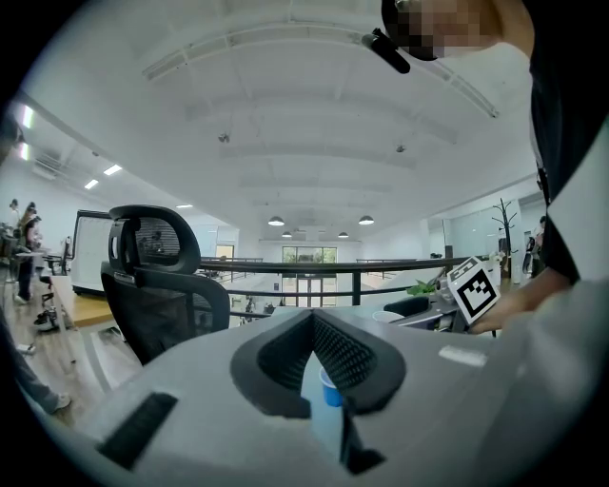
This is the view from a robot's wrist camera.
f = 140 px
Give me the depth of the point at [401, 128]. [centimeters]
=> 215.8 cm.
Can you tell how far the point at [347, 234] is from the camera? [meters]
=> 6.342 m.
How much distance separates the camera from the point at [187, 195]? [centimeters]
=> 244.0 cm.
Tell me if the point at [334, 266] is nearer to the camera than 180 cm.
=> Yes.
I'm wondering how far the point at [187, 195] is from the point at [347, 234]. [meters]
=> 5.857 m.
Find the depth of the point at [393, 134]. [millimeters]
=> 2345 mm.
